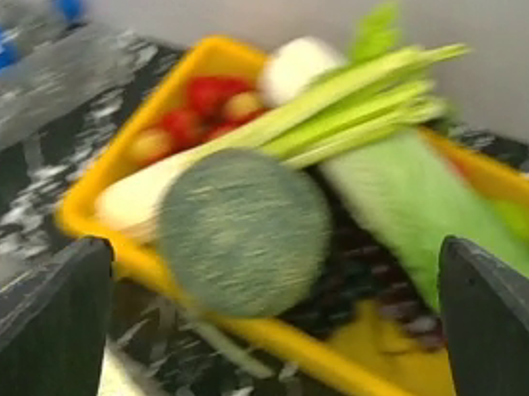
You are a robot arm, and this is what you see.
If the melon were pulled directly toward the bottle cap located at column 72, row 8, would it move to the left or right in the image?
left
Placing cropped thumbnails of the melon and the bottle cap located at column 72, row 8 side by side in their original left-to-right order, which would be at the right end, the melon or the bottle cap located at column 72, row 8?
the melon
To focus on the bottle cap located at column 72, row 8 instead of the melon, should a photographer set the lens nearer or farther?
farther
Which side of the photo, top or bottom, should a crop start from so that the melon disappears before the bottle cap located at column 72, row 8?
bottom
